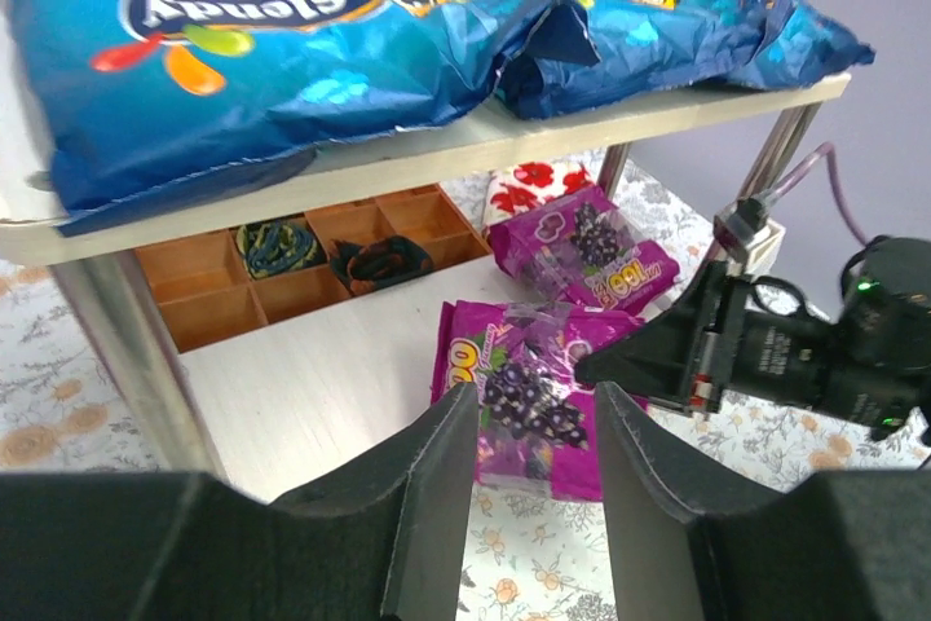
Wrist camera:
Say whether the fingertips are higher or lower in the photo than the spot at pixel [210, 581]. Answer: higher
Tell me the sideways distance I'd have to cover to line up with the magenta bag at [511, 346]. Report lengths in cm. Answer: left by 2.3 centimetres
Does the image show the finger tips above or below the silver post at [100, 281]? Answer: below
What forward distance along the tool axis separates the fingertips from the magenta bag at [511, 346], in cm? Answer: about 15.6 centimetres
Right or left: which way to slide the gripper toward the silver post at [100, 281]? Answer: left
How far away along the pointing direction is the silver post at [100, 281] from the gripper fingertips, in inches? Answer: about 1.8 inches
